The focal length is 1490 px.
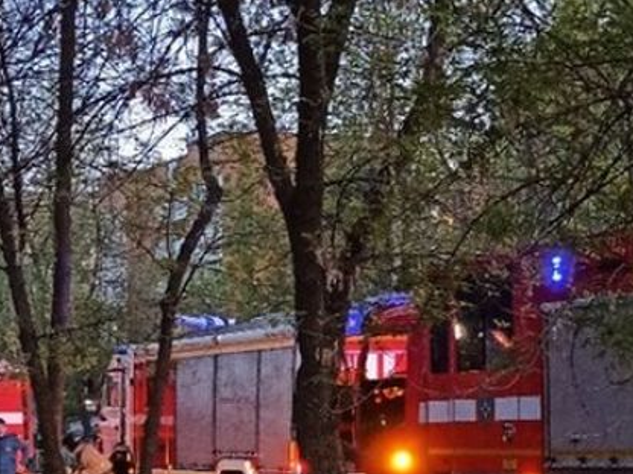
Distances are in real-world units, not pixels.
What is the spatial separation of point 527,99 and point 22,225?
26.4ft

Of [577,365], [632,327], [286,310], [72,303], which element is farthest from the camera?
[72,303]

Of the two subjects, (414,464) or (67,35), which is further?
(414,464)

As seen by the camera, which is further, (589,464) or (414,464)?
(414,464)

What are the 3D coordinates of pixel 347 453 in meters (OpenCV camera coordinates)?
(0.34, 2.36, 16.14)

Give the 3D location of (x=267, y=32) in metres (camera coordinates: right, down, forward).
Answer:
(-0.31, -1.25, 9.18)

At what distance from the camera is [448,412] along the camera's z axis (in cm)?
1438

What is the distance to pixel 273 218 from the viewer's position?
12416 millimetres

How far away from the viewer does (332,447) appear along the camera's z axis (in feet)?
31.0

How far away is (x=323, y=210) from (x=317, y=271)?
0.39m

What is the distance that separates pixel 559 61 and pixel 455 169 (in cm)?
89

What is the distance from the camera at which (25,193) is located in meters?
13.9

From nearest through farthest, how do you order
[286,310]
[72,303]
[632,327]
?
1. [632,327]
2. [286,310]
3. [72,303]

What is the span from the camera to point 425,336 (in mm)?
14529

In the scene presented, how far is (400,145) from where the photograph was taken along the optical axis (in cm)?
694

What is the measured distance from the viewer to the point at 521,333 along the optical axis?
8.87m

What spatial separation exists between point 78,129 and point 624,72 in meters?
5.78

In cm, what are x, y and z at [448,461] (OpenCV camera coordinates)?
(127, 216, 1435)

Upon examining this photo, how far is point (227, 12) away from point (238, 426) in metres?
11.5

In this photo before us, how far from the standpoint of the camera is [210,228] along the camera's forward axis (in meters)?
13.1

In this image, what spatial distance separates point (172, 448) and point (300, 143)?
518 inches

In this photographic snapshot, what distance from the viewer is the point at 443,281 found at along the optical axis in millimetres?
7276

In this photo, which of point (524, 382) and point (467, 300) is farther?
point (524, 382)
